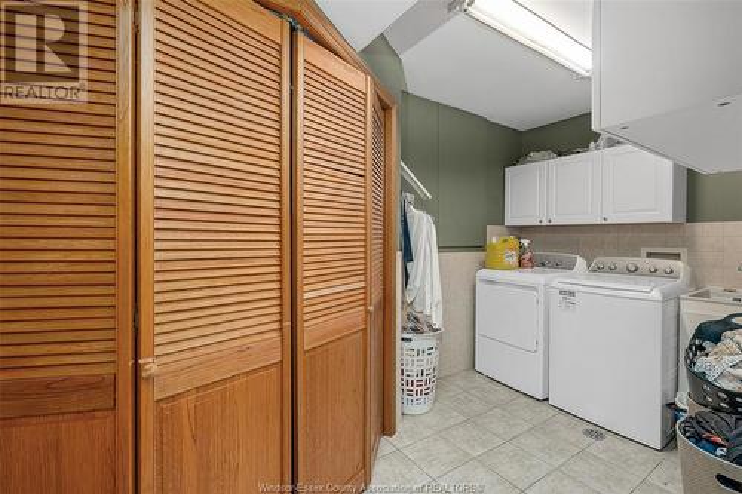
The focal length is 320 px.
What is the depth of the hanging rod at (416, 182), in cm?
254.1
